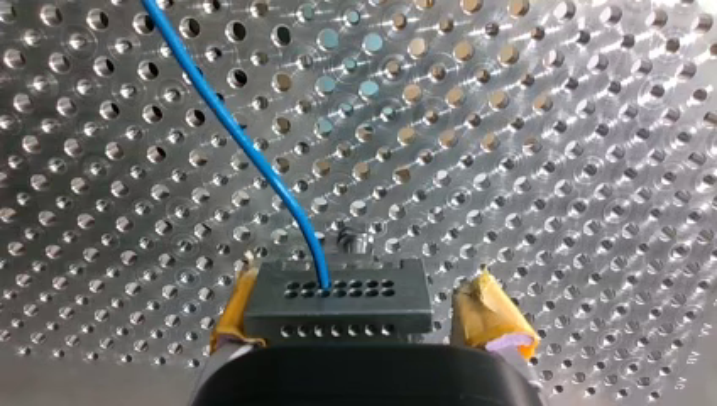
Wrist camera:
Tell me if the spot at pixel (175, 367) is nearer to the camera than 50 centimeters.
yes
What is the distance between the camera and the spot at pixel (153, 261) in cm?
Somewhere near 27.7 centimeters.
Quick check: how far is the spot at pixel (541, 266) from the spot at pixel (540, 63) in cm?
It's about 10.7 centimeters.
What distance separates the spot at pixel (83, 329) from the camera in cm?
Around 30.0 centimeters.
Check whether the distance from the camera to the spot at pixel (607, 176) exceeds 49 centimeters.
no
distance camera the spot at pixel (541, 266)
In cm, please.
It's about 27.5 centimeters away.
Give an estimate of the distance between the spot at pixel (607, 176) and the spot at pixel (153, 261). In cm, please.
It comes to 24.0 centimeters.
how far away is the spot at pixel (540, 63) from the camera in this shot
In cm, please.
Approximately 22.9 centimeters.
